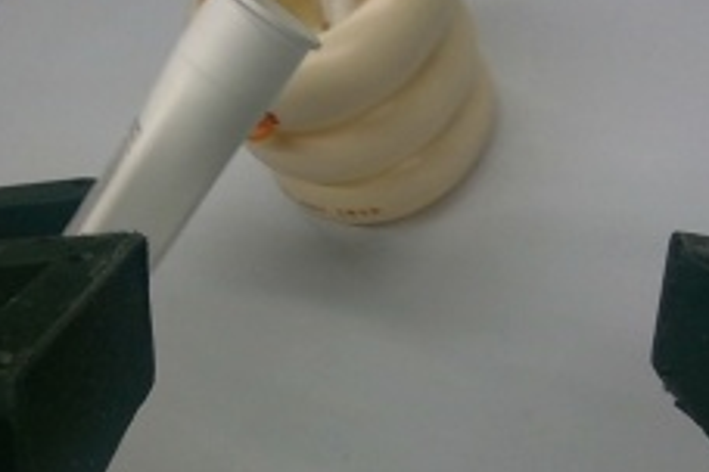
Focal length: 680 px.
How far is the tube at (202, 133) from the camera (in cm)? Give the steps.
True size: about 2.1 cm
Endpoints: (147, 102), (234, 151)
Apparent size = sqrt((234 - 147)^2 + (151 - 102)^2) = 100 px
Depth = focal length * true size / apparent size = 680 * 2.1 / 100 = 14.3 cm
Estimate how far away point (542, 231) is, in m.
0.26
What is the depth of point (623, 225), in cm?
24.4
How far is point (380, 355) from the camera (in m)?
0.26
